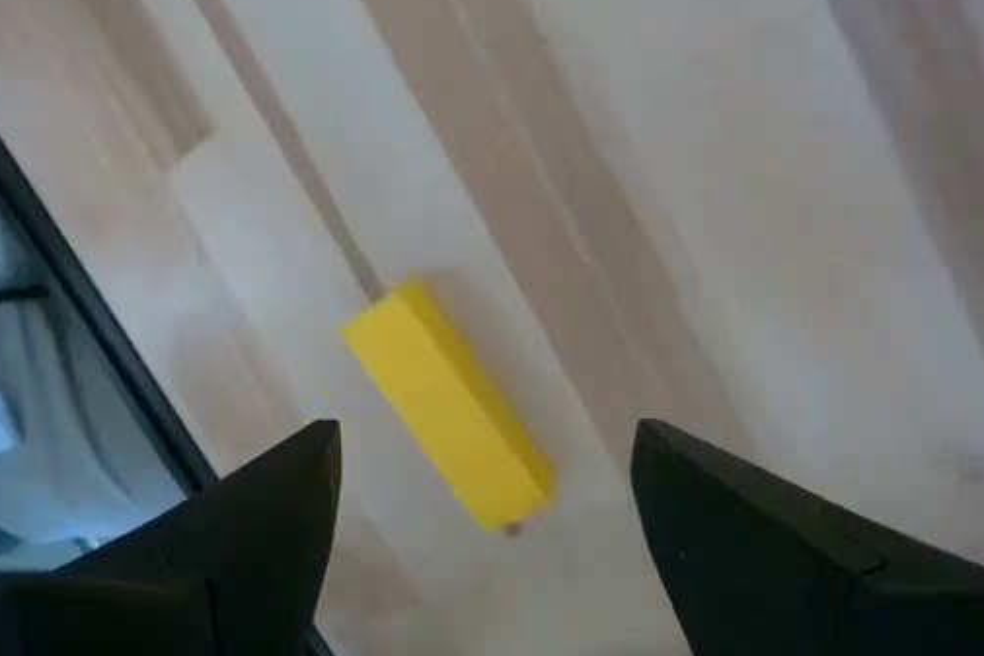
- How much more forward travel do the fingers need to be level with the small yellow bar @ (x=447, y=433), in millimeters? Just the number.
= 60
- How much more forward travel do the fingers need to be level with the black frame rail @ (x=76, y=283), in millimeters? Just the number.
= 123
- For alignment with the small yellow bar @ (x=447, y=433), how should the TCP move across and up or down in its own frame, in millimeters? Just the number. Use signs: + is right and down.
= -6, 31
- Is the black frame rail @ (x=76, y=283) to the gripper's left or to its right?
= left
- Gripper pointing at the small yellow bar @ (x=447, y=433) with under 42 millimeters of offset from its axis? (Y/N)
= Y
